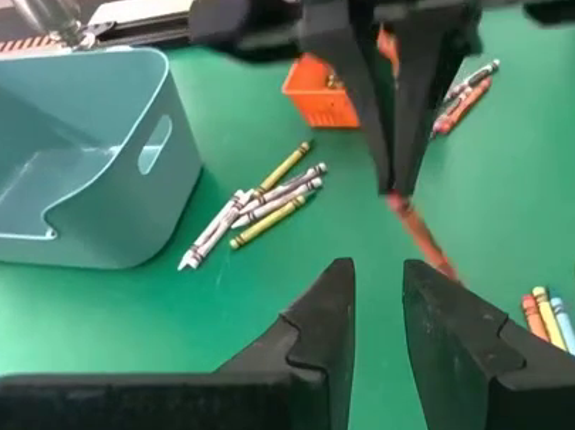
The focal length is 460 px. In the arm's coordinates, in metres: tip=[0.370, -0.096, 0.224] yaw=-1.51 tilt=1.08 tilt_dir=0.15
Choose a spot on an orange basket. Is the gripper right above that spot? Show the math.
Orange basket: at (322, 102)
Where the gripper would land: below the image
Error right in the image: about -0.054 m
Error up in the image: about 0.312 m
Image right, in the arm's axes = (cos(yaw), sin(yaw)) = (cos(-1.51), sin(-1.51)) = (0.061, -0.998)
Image up, in the arm's axes = (-sin(yaw), cos(yaw)) = (0.998, 0.061)
Move = error right * image right + error up * image up = -0.054 * (0.061, -0.998) + 0.312 * (0.998, 0.061) = (0.308, 0.073) m
New position = tip + move = (0.370, -0.096) + (0.308, 0.073) = (0.678, -0.023) m
Length of the move = sqrt(0.308^2 + 0.073^2) = 0.317 m
Lined up (within 0.02 m)? 0.317 >= 0.02, so no
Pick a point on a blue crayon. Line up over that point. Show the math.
Blue crayon: at (568, 334)
Where the gripper would land: below the image
Error right in the image: about 0.111 m
Error up in the image: about 0.076 m
Image right, in the arm's axes = (cos(yaw), sin(yaw)) = (cos(-1.51), sin(-1.51)) = (0.061, -0.998)
Image up, in the arm's axes = (-sin(yaw), cos(yaw)) = (0.998, 0.061)
Move = error right * image right + error up * image up = 0.111 * (0.061, -0.998) + 0.076 * (0.998, 0.061) = (0.083, -0.106) m
New position = tip + move = (0.370, -0.096) + (0.083, -0.106) = (0.453, -0.202) m
Length of the move = sqrt(0.083^2 + (-0.106)^2) = 0.135 m
Lined up before the move (within 0.02 m)? 0.135 >= 0.02, so no
